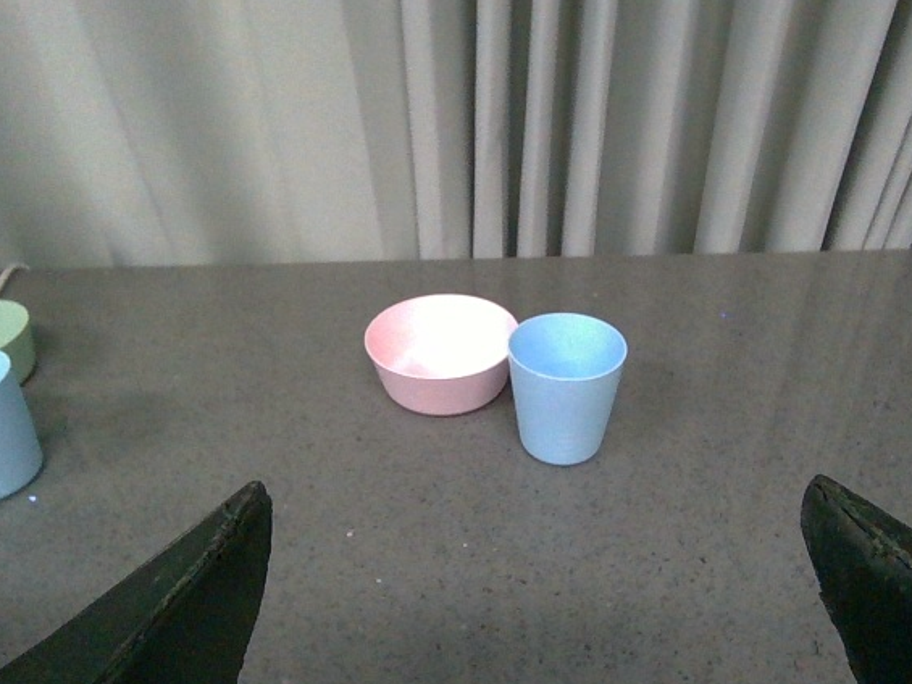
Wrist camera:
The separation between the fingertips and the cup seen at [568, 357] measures 0.361 m.
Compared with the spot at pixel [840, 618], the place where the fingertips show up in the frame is higher.
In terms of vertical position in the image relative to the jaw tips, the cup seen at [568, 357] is further up.
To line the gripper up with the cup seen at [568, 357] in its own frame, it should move 0.053 m right and 0.162 m down.
